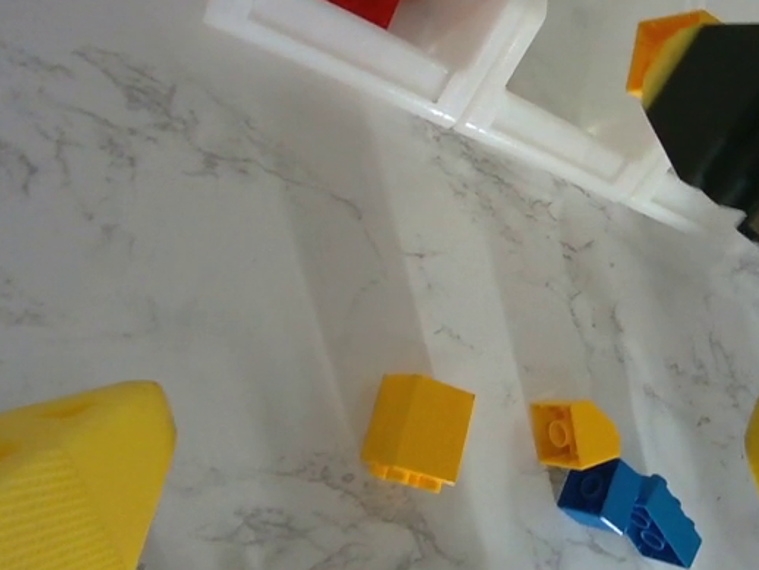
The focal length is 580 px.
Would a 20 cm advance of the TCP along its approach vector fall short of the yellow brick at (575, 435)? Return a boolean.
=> False
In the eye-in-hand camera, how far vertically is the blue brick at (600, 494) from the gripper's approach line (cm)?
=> Down: 18.4 cm.
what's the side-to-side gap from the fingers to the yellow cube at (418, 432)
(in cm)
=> Left: 1.7 cm.
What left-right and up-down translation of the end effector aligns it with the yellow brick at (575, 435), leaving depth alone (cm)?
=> Right: 5.7 cm, down: 15.4 cm.
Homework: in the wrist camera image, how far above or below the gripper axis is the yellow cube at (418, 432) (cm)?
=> Down: 11.3 cm.
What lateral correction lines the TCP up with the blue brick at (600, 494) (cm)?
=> Right: 7.1 cm.
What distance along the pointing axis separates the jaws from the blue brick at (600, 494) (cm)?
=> Approx. 12.1 cm.
